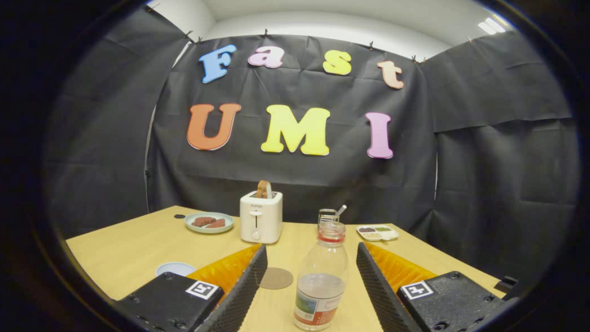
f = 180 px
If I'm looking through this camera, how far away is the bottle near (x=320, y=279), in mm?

150 millimetres.

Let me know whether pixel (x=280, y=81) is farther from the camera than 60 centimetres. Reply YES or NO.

YES.

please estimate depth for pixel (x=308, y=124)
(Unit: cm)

92.4 centimetres.

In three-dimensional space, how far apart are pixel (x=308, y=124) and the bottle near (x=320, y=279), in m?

0.862 metres.

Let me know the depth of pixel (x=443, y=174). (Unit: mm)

843 millimetres.

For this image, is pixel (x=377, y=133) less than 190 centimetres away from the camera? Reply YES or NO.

YES.

